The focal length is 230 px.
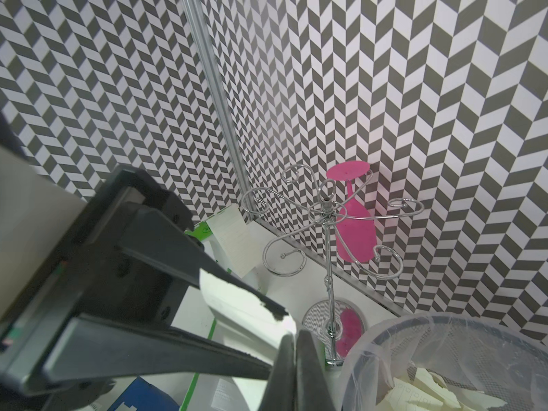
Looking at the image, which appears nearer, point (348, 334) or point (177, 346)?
point (177, 346)

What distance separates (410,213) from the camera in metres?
0.393

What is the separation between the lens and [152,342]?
89mm

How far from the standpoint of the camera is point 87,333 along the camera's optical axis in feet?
0.276

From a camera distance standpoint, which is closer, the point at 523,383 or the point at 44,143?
the point at 523,383

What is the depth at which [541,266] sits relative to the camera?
278mm

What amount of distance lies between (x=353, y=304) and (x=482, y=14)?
0.528 m

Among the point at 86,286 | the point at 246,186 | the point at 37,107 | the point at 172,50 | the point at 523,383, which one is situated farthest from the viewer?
the point at 246,186

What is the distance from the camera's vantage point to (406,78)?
0.322m

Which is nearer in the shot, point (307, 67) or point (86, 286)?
point (86, 286)

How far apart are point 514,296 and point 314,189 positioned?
392 mm

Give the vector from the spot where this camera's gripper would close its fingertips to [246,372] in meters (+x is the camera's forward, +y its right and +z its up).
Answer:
(0.003, -0.016, -0.012)

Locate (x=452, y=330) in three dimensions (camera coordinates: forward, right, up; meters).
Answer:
(0.233, 0.191, -0.125)

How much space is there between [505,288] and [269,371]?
0.412 meters

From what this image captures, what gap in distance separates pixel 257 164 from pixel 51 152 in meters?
0.483

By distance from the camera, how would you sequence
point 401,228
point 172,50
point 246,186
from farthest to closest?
point 246,186 → point 172,50 → point 401,228

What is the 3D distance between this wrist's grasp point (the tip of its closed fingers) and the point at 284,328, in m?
0.008

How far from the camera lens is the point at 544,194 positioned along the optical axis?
252 mm

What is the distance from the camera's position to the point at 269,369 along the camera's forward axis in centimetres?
9.9

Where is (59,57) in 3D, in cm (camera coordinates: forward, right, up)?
(48.3, -42.4, 27.2)

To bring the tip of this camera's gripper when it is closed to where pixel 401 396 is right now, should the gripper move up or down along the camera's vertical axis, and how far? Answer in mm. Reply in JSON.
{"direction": "down", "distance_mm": 160}

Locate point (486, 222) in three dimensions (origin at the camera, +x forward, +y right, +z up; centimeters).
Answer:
(30.8, 29.7, -2.2)

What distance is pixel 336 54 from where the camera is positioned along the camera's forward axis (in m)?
0.386

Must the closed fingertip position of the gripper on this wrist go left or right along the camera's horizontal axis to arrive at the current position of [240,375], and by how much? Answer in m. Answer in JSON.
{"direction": "left", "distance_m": 0.018}

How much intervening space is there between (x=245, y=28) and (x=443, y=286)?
2.060ft

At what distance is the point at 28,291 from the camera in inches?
3.56

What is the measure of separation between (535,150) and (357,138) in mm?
230
